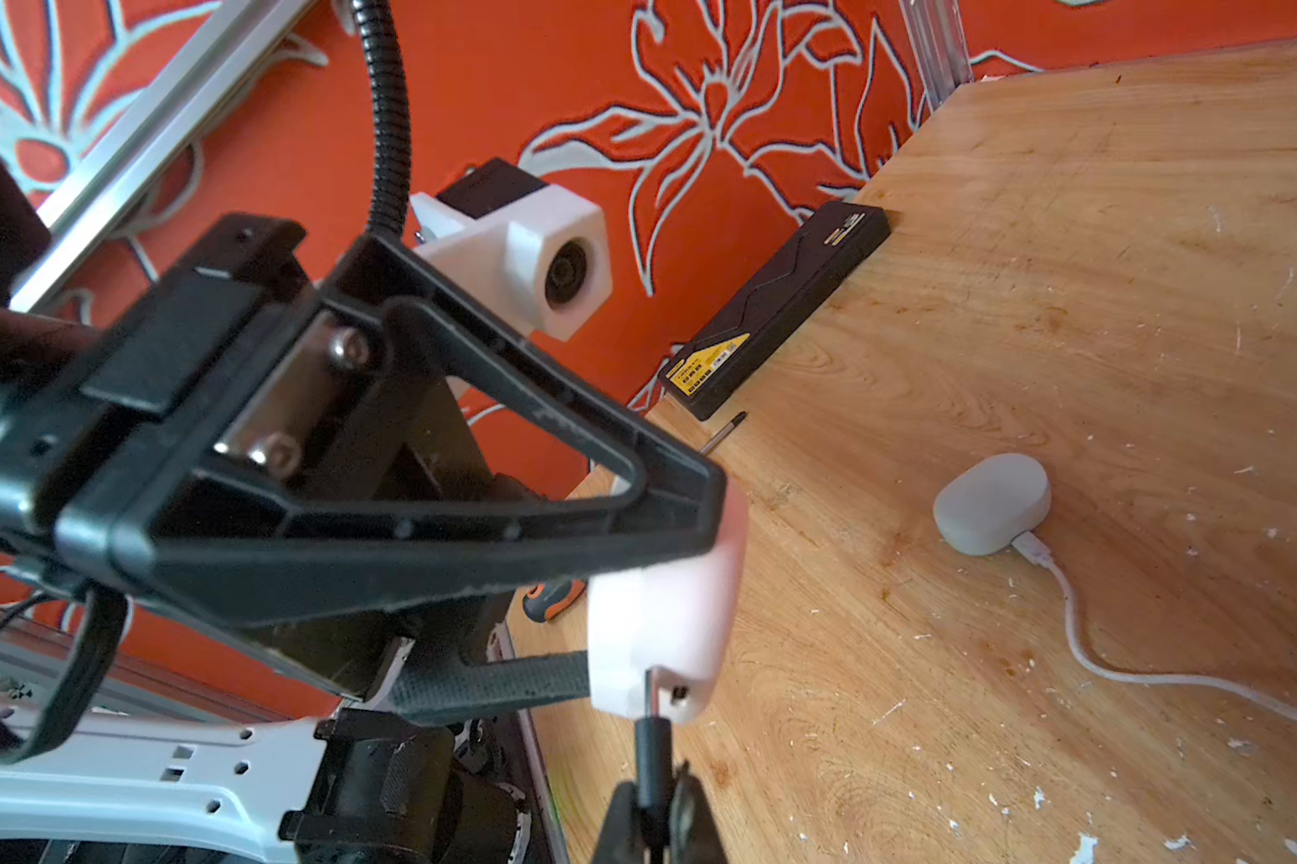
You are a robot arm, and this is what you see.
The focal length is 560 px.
Prompt: The black box: how long?
Response: 25.2 centimeters

Prompt: From where this photo was taken, how far away is the black box?
Response: 54.6 centimeters

